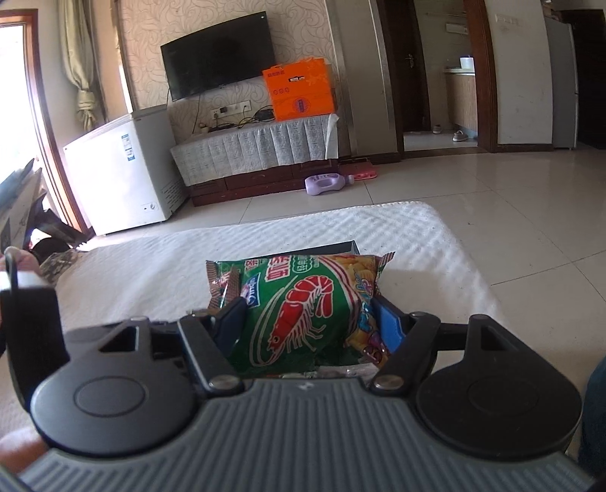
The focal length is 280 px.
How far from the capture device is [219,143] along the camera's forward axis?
1816 mm

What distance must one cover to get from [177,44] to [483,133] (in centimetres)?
277.1

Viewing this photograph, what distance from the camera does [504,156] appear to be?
6.467 ft

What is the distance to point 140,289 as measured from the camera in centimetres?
43.4

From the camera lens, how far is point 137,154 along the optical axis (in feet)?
5.362

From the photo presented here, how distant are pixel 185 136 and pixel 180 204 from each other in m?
0.612

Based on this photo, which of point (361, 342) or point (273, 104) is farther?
point (273, 104)

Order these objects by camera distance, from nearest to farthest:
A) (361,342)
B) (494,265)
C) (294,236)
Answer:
(361,342) < (294,236) < (494,265)

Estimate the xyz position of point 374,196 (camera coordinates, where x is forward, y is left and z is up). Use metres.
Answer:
(1.677, -0.404, 0.219)

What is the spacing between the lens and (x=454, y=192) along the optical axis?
155.5 centimetres

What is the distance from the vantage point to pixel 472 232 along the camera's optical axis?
1164 millimetres

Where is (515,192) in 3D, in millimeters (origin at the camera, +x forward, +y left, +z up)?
(1405, -1301, 249)

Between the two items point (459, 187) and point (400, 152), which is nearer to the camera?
point (459, 187)

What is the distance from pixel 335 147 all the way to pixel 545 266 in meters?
1.424

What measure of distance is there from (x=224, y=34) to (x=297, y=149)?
113.5 centimetres

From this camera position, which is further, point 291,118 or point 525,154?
point 525,154

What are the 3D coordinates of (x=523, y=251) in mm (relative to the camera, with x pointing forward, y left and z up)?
(961, -940, -84)

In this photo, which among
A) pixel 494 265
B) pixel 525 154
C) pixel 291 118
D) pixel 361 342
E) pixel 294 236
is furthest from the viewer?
pixel 525 154

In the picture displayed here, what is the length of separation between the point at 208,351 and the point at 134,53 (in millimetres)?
2801

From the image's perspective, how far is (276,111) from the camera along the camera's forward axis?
5.678ft

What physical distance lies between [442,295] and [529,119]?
107.12 inches

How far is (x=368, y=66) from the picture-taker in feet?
5.999

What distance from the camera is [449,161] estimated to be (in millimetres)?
2051
